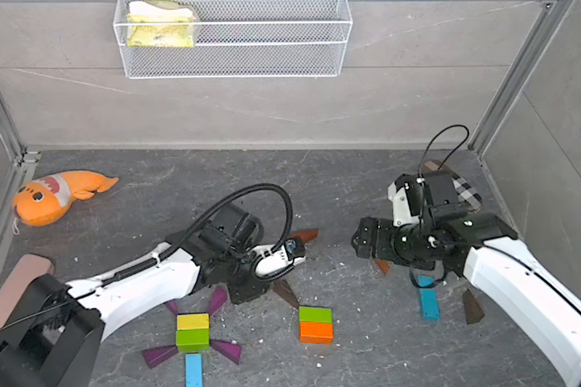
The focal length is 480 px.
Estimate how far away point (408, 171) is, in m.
1.20
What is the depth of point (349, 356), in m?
0.89
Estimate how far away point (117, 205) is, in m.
1.12
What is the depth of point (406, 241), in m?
0.72
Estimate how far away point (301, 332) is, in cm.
89.5
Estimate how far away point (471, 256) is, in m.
0.57
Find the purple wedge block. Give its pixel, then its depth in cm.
(165, 352), 87.3 cm
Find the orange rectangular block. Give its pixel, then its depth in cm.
(313, 332), 89.7 cm
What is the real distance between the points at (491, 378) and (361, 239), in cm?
37.4
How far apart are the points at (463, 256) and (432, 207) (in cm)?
9.6
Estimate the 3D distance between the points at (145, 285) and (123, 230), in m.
0.53
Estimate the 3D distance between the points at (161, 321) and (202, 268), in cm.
35.2
